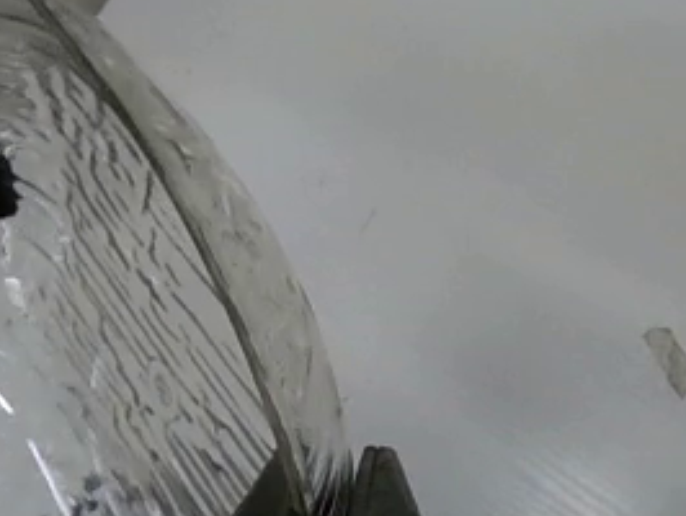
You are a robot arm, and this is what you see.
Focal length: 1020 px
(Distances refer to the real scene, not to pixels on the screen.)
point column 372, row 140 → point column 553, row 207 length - 4.8 inches
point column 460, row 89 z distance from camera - 19.2 inches
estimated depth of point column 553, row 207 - 16.6 inches
